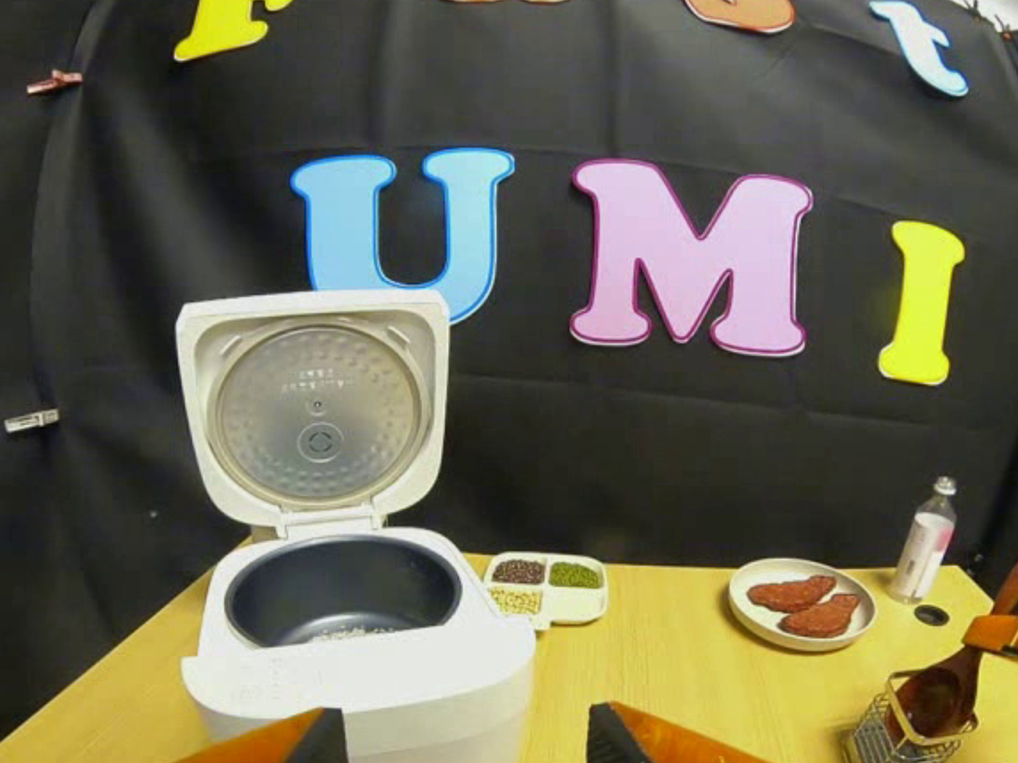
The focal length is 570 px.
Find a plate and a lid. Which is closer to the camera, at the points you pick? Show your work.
Plate: pixel (775, 570), depth ~ 70.2 cm
Lid: pixel (307, 365), depth ~ 47.7 cm
Comparison: 47.7 < 70.2
Closer: lid
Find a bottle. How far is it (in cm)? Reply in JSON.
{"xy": [931, 520], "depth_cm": 55.6}
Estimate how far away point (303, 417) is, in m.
0.504
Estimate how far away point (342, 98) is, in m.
0.674
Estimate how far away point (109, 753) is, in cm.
38.8
